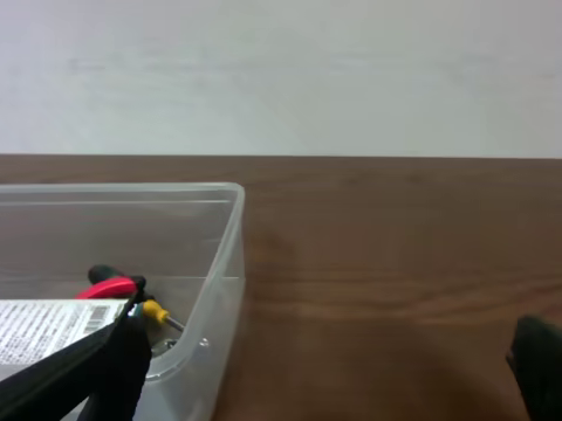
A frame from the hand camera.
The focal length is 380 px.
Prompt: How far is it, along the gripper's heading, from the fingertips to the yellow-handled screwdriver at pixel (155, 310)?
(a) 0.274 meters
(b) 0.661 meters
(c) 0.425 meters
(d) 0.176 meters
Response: (d) 0.176 meters

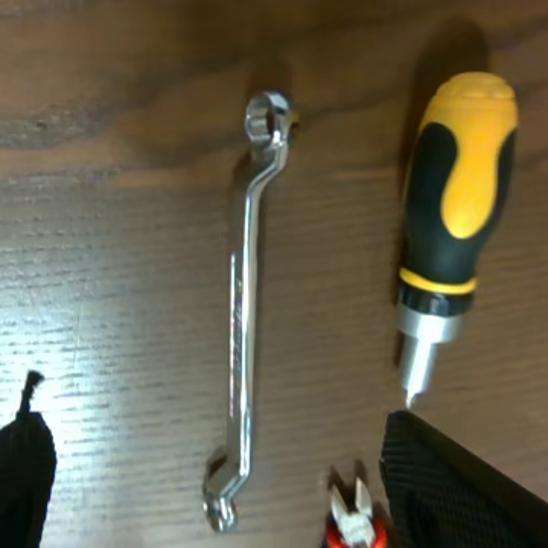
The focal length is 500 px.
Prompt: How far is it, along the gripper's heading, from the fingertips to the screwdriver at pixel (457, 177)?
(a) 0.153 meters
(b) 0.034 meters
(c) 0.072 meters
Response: (c) 0.072 meters

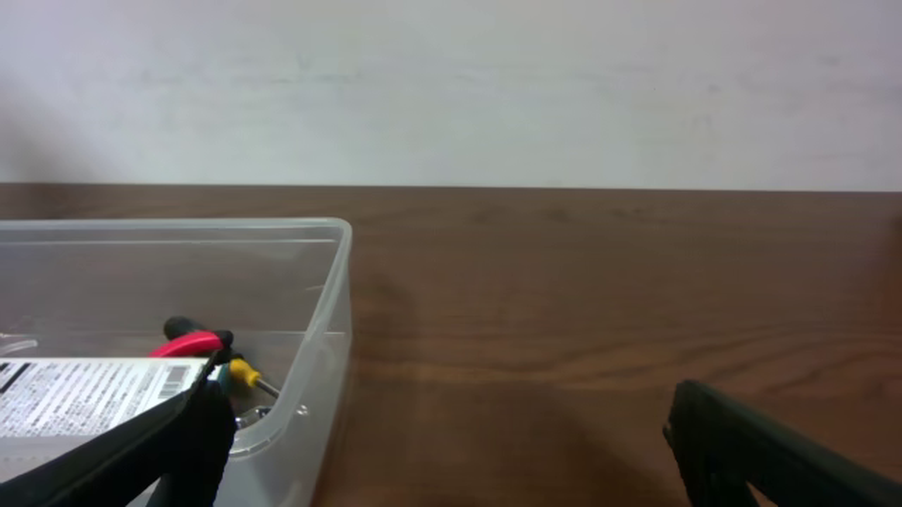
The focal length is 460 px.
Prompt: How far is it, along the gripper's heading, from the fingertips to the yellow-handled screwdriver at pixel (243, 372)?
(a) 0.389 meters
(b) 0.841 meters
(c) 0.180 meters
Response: (c) 0.180 meters

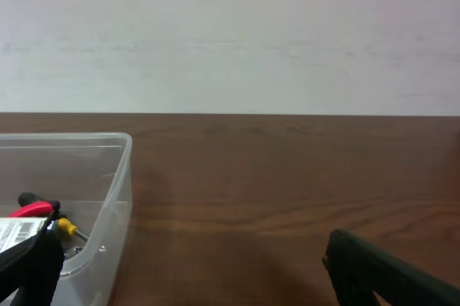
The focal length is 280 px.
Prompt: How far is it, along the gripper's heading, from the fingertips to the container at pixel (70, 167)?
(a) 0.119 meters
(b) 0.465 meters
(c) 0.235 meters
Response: (c) 0.235 meters

